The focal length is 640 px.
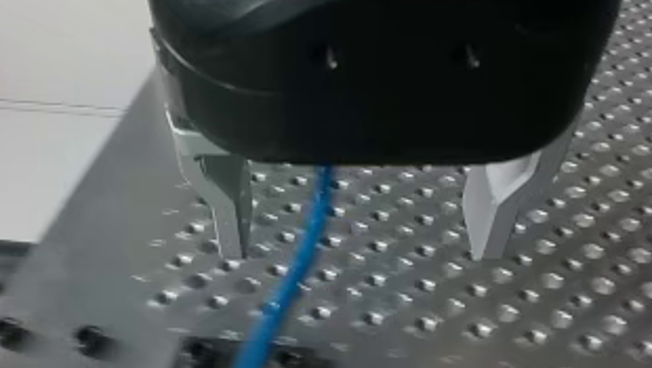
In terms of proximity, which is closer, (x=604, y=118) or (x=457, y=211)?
(x=457, y=211)

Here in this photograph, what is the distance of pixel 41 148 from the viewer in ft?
4.72

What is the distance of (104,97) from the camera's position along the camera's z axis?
1.52 metres

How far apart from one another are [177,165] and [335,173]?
7.8 centimetres

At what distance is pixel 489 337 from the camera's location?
237 mm

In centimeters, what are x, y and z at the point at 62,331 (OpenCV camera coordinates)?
(-9.7, 5.4, 23.1)

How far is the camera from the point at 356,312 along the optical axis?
9.58 inches

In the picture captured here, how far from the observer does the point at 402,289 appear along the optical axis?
0.25 metres

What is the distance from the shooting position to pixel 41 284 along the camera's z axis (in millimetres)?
249

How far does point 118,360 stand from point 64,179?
123.7 centimetres

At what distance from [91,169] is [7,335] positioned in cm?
10.4

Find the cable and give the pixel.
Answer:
(284,284)

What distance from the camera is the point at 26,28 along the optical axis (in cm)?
142.8

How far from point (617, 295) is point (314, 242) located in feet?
0.40

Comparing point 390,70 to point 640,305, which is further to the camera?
point 640,305

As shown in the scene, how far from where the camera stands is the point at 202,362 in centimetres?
21.4

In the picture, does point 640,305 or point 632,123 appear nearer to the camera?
point 640,305

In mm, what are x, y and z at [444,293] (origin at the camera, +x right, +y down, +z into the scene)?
(47, 43, 253)
